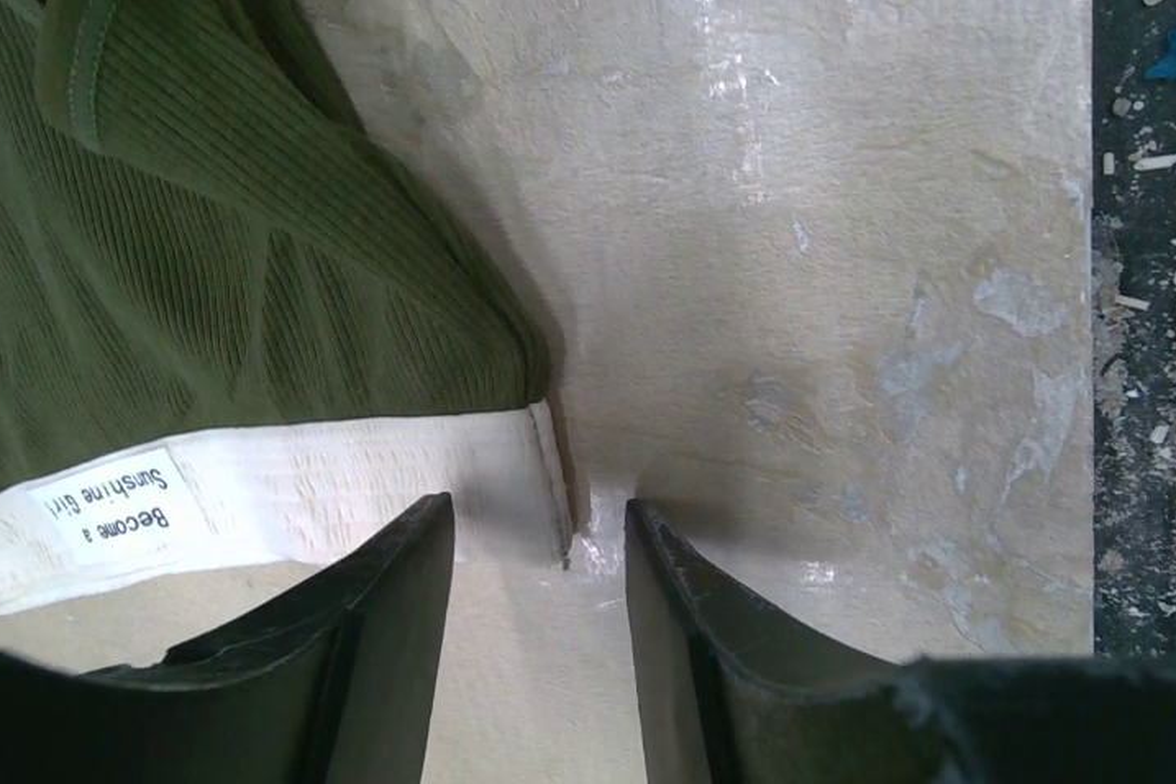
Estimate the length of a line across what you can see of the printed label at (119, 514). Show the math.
Physical size ≈ 2.9 cm
Endpoints: (103, 466), (133, 555)
Apparent size = √((133 - 103)² + (555 - 466)²) = 94 px
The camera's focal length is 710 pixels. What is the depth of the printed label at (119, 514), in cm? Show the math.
Distance from the camera = focal length · physical size / apparent size = 710 · 2.9 / 94 = 21.9 cm
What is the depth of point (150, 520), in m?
0.209
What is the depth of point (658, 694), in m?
0.094
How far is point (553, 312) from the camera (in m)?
0.144
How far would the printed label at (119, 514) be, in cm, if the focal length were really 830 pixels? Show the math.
Distance from the camera = focal length · physical size / apparent size = 830 · 2.9 / 94 = 25.6 cm
